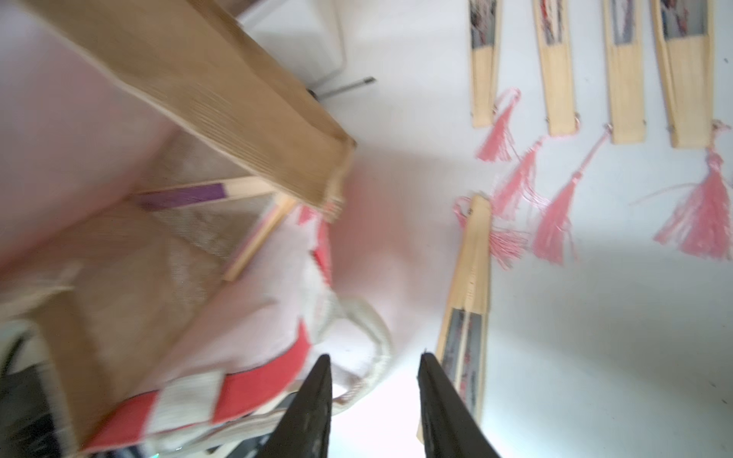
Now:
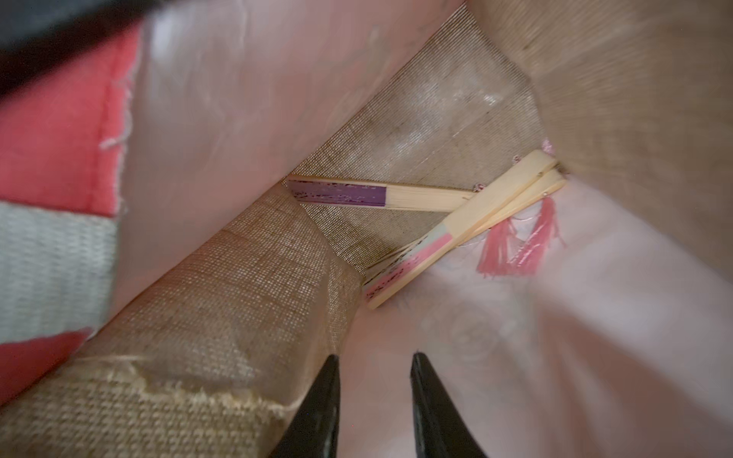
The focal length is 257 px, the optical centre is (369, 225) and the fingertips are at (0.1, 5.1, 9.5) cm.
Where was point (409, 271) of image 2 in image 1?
[247, 251]
